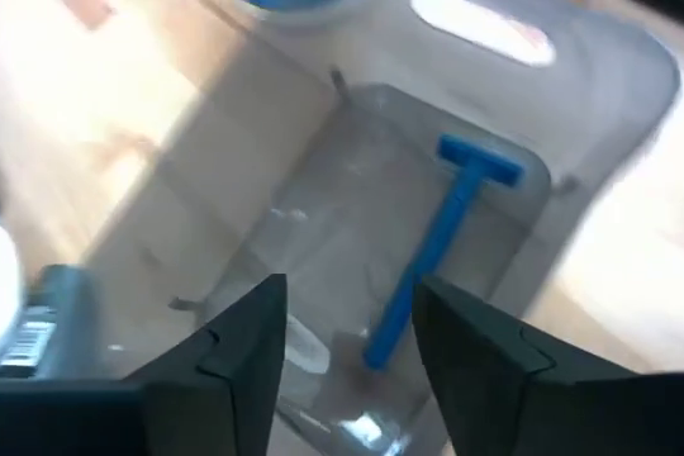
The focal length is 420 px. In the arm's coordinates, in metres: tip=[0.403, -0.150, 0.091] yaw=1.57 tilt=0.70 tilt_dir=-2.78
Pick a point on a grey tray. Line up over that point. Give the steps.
Grey tray: at (598, 114)
Where the gripper would land: (396, 319)
Gap right in the image ≈ 0.101 m
Gap up in the image ≈ 0.095 m
Image right, in the arm's axes = (cos(yaw), sin(yaw)) = (cos(1.57), sin(1.57)) = (0.001, 1.000)
Image up, in the arm's axes = (-sin(yaw), cos(yaw)) = (-1.000, 0.001)
Move = gap right · image right + gap up · image up = 0.101 · (0.001, 1.000) + 0.095 · (-1.000, 0.001) = (-0.095, 0.101) m
New position = tip + move = (0.403, -0.150) + (-0.095, 0.101) = (0.308, -0.049) m
Length of the move = √((-0.095)² + 0.101²) = 0.139 m
Already lined up (within 0.02 m)? 0.139 ≥ 0.02, so no
